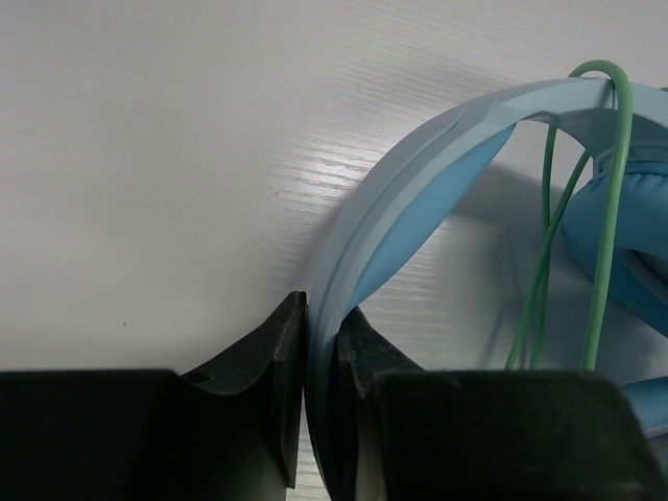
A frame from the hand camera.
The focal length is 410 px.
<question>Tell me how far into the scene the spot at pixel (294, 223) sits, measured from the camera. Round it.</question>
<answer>17 centimeters</answer>
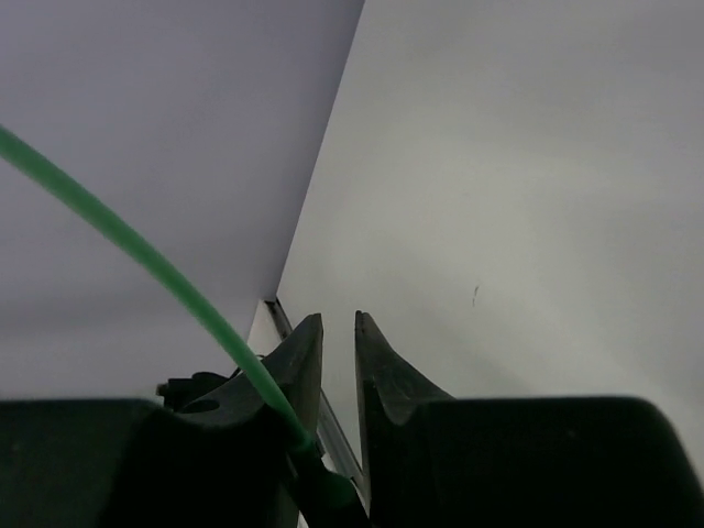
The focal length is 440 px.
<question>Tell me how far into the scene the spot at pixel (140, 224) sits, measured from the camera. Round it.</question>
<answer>67 centimeters</answer>
